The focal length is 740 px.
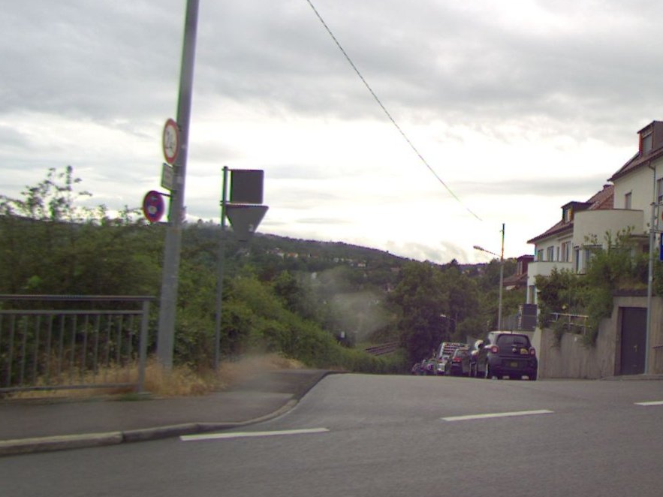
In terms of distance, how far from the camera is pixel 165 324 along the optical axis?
10.8m

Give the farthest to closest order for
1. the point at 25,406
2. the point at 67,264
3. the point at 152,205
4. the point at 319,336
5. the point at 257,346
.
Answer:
the point at 319,336 > the point at 257,346 > the point at 67,264 > the point at 152,205 > the point at 25,406

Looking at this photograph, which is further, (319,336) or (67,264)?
(319,336)

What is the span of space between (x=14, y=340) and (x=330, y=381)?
4924 millimetres

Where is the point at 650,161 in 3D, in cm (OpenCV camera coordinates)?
(1521, -406, 3348)

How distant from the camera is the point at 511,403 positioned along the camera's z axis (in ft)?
28.9

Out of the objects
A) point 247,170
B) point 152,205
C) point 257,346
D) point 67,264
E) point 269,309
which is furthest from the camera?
point 269,309

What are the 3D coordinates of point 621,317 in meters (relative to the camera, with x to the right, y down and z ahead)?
(8.68, 1.98, 21.12)

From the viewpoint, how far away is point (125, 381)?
10.1 metres

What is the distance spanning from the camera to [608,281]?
73.6 ft

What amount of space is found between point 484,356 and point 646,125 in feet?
64.2

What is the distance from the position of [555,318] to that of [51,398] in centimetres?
2293

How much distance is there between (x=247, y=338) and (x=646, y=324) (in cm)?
1056

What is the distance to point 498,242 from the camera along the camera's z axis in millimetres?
42817

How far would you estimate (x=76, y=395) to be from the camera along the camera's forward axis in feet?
30.7

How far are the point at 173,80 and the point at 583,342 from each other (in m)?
18.1

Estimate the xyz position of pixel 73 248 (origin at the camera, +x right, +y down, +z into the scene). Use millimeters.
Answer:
(-3658, 19, 11657)

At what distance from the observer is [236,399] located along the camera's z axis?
992 cm

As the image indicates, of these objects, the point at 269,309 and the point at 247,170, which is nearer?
the point at 247,170

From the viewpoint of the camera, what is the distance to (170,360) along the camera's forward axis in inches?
424

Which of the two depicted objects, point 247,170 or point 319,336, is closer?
point 247,170

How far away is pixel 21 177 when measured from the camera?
11957 mm

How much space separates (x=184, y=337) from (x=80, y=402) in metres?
3.79
